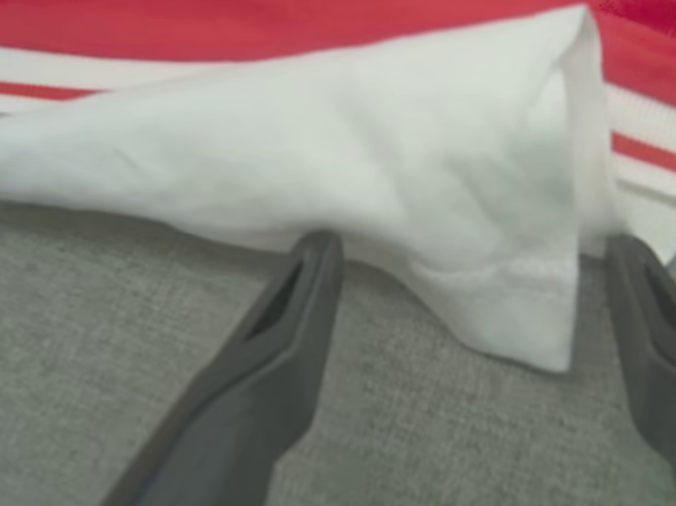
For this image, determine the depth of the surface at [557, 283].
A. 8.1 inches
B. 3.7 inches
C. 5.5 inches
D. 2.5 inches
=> B
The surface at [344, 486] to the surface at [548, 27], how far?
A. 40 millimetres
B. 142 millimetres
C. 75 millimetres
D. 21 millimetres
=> C
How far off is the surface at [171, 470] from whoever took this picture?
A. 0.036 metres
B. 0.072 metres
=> B
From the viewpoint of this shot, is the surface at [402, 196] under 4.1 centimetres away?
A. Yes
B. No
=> B
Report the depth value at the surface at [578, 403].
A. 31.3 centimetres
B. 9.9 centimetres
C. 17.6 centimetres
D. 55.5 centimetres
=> B
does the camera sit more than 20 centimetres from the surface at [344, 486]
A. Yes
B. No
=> B
